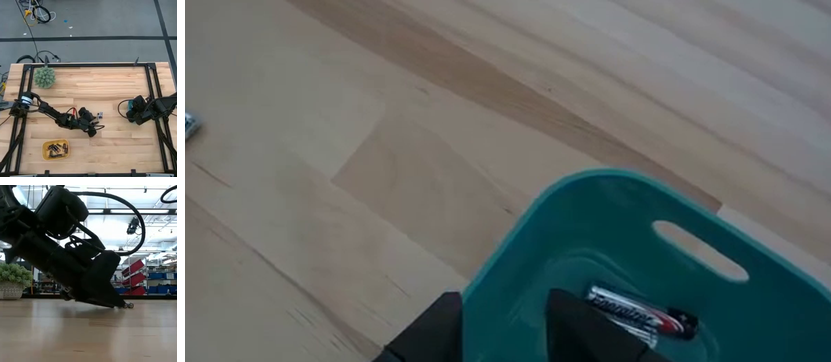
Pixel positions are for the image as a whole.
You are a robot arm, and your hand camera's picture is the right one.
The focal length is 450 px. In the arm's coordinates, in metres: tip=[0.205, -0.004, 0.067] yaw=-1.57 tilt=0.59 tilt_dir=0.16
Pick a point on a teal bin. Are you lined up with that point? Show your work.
Teal bin: at (757, 338)
Going straight down, the gripper lands at: (500, 313)
Gap right in the image ≈ 0.088 m
Gap up in the image ≈ -0.009 m
Image right, in the arm's axes = (cos(yaw), sin(yaw)) = (cos(-1.57), sin(-1.57)) = (0.001, -1.000)
Image up, in the arm's axes = (-sin(yaw), cos(yaw)) = (1.000, 0.001)
Move = gap right × image right + gap up × image up = 0.088 × (0.001, -1.000) + (-0.009) × (1.000, 0.001) = (-0.009, -0.088) m
Goal = tip + move = (0.205, -0.004) + (-0.009, -0.088) = (0.196, -0.092) m
Distance to move = √((-0.009)² + (-0.088)²) = 0.088 m
Lined up (within 0.02 m)? 0.088 ≥ 0.02, so no
